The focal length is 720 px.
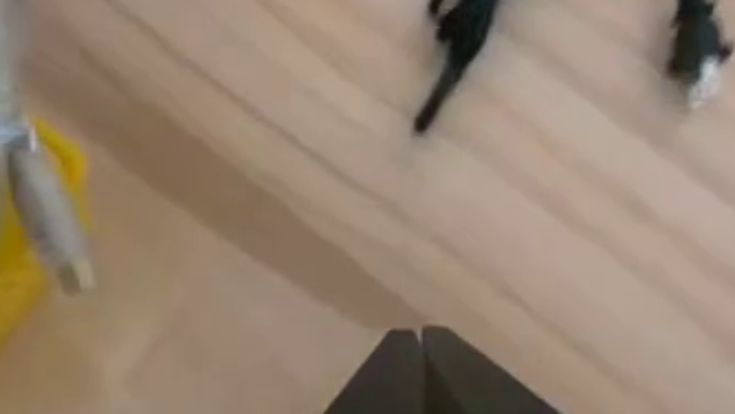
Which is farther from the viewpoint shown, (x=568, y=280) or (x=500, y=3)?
(x=500, y=3)

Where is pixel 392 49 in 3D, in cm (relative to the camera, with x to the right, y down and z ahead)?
(1.1, -6.6, 30.3)

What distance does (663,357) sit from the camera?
0.886ft

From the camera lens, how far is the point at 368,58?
0.302m

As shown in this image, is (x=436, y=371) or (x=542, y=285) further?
(x=542, y=285)

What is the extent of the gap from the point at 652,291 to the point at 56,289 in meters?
0.230

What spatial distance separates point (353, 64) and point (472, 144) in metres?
0.060

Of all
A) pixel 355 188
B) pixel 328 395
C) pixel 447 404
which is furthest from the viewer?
pixel 355 188

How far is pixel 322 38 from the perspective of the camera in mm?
304

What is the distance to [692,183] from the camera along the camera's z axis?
290mm

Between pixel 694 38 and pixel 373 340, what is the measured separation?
17.6cm

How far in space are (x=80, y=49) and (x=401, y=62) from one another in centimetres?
13.5

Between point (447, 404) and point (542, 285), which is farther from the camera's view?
point (542, 285)

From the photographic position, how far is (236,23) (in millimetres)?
305

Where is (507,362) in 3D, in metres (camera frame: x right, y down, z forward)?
(0.053, 0.059, 0.268)

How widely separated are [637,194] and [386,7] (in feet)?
0.426

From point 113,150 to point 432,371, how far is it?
0.233 meters

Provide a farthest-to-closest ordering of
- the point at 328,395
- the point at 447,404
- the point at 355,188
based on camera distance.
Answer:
1. the point at 355,188
2. the point at 328,395
3. the point at 447,404

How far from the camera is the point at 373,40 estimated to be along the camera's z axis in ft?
0.999

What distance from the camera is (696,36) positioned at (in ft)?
0.950

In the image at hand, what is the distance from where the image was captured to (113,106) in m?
0.293

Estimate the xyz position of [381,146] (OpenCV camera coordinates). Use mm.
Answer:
(6, -24, 291)

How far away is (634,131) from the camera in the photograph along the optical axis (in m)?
0.296
